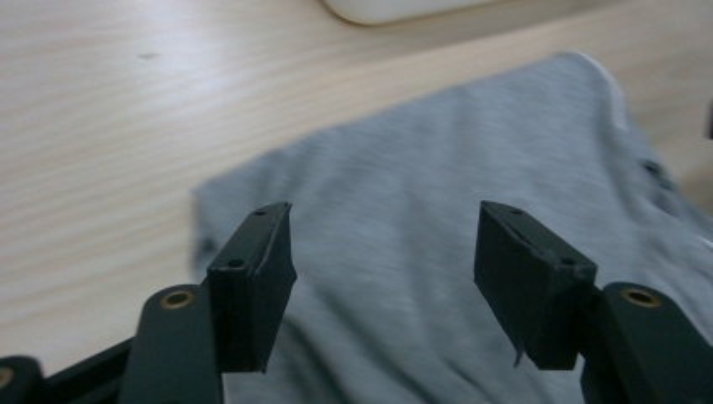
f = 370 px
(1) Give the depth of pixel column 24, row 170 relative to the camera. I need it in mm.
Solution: Maybe 171 mm.
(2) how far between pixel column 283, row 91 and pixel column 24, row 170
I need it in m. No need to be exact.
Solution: That's roughly 0.13 m.
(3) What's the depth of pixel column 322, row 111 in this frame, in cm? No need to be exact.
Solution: 21 cm or so.
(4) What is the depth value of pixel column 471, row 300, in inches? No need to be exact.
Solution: Maybe 6 in.
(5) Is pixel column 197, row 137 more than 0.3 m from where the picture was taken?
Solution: nope
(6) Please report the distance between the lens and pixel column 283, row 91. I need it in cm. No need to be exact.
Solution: 22 cm.
